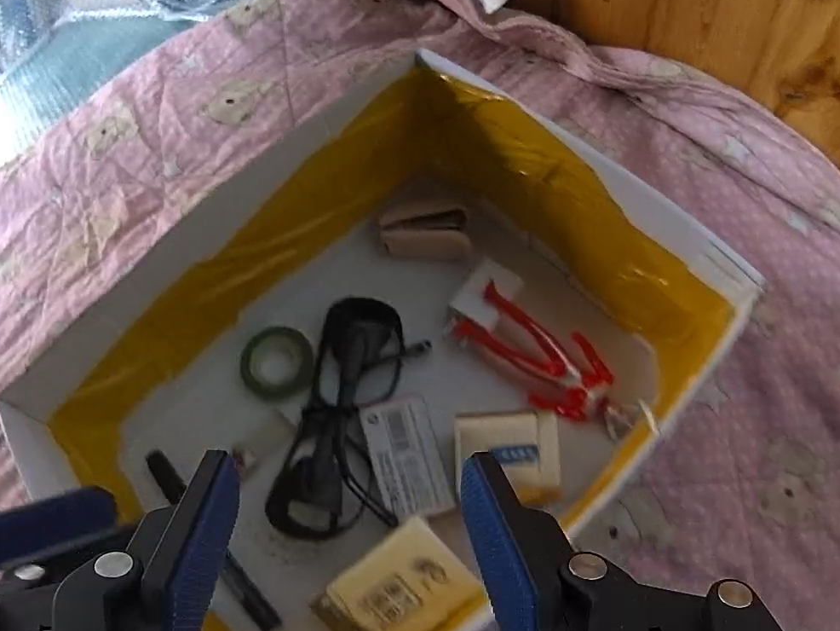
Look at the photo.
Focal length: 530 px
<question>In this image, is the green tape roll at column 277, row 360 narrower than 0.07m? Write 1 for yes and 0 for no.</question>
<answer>1</answer>
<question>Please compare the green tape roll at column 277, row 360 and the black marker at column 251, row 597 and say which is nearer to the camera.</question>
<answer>black marker</answer>
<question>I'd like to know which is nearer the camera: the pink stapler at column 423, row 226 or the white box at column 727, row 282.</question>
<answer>white box</answer>
